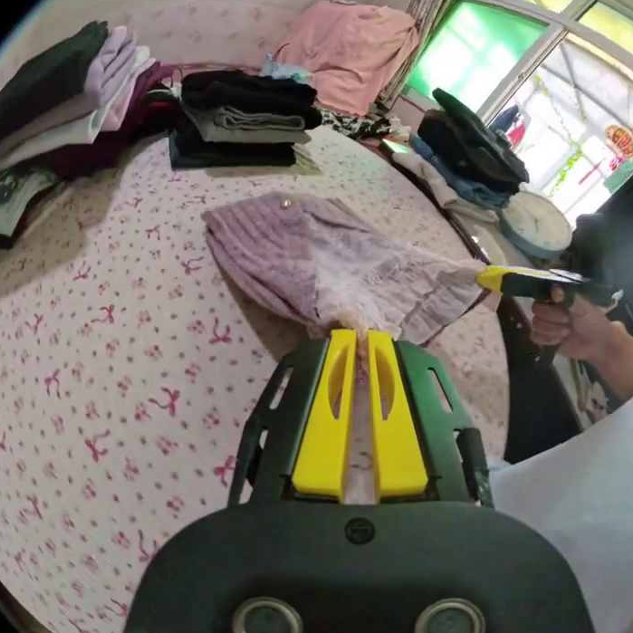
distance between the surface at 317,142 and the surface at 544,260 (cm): 97.2
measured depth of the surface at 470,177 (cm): 63.0
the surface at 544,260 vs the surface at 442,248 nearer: surface at 442,248
